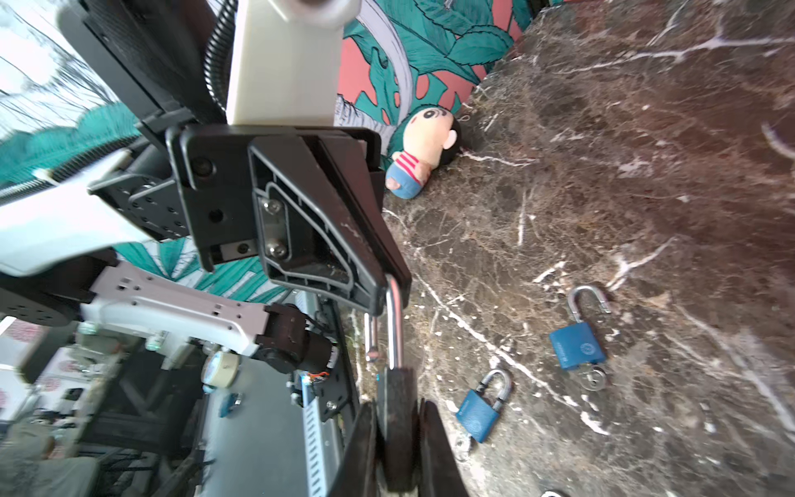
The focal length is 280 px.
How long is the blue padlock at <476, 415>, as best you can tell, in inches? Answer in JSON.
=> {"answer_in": 2.8}
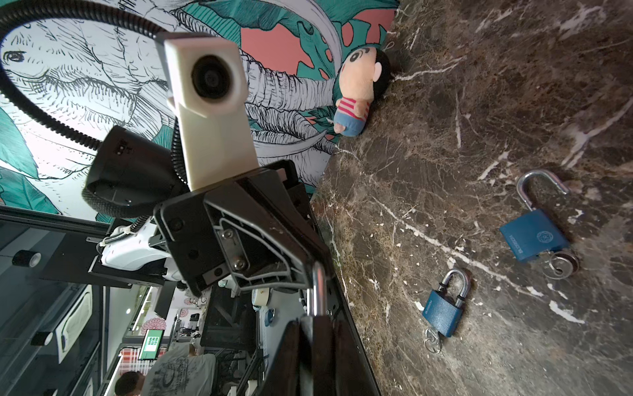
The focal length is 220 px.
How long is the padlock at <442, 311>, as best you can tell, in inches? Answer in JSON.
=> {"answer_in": 2.9}
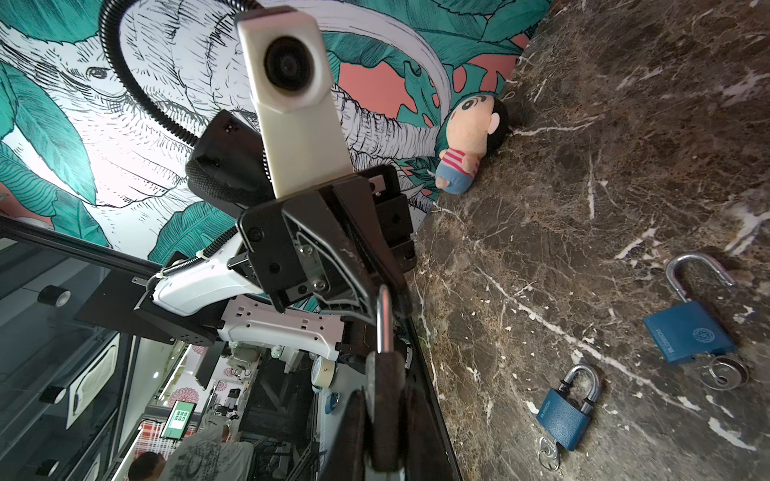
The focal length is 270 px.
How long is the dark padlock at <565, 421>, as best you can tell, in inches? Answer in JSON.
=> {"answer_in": 2.8}
